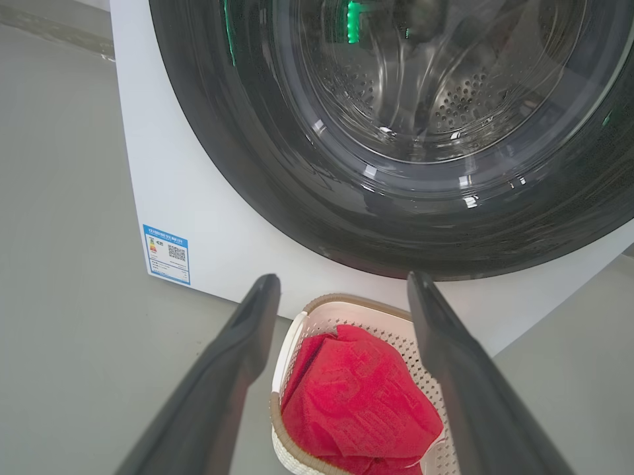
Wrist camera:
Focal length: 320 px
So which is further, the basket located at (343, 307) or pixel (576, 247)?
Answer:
basket located at (343, 307)
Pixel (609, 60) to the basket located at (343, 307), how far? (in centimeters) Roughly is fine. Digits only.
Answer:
40
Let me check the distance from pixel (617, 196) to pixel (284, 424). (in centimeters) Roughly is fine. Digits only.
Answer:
46
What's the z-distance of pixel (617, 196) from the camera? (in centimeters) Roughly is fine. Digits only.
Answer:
28
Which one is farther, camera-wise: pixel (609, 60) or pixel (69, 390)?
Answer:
pixel (69, 390)
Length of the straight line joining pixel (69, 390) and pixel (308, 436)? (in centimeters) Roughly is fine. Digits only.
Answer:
30
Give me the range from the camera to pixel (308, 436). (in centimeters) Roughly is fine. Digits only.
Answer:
38
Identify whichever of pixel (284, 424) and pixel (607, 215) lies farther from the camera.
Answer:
pixel (284, 424)
